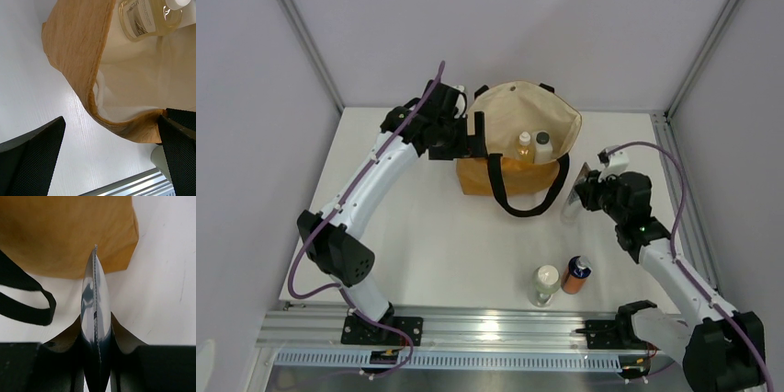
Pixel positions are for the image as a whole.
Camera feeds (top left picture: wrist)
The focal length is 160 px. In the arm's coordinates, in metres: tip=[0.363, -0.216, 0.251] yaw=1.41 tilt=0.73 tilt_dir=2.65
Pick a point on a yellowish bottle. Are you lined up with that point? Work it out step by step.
Yellowish bottle: pixel (148, 18)
Spot straight below the gripper: (80, 89)
Error right in the picture ≈ 0.103 m
Error up in the picture ≈ 0.128 m
Picture right, in the arm's axes = (cos(yaw), sin(yaw)) = (cos(1.41), sin(1.41)) = (0.160, 0.987)
Picture up, in the arm's axes = (-sin(yaw), cos(yaw)) = (-0.987, 0.160)
Move = error right * picture right + error up * picture up = 0.103 * (0.160, 0.987) + 0.128 * (-0.987, 0.160) = (-0.110, 0.122) m
New position = tip + move = (0.363, -0.216) + (-0.110, 0.122) = (0.253, -0.094) m
Length of the move = sqrt((-0.110)^2 + 0.122^2) = 0.164 m
Lined up (within 0.02 m)? 0.164 >= 0.02, so no
